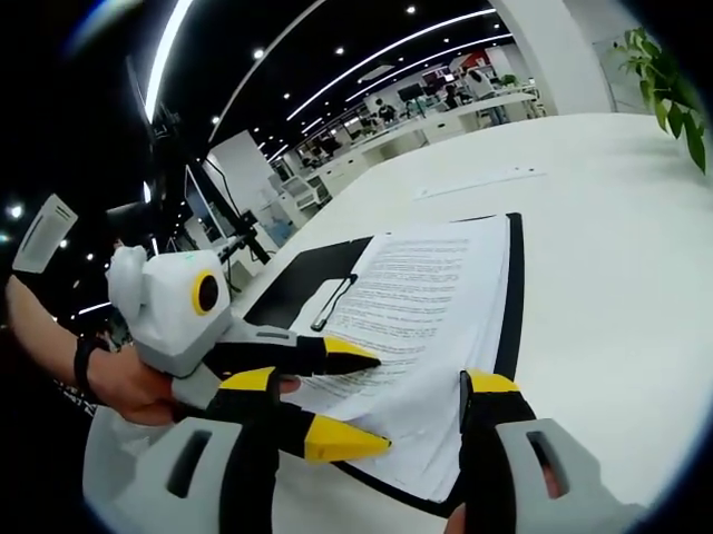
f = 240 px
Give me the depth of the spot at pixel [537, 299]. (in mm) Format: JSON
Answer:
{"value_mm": 159}
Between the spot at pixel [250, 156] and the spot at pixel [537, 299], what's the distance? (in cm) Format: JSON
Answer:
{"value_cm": 511.2}
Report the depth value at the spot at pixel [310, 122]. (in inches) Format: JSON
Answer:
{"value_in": 191.2}
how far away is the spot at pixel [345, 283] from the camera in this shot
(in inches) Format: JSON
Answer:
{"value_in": 12.9}
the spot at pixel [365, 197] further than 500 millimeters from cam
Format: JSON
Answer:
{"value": true}
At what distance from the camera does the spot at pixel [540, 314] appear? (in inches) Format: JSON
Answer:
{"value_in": 5.8}
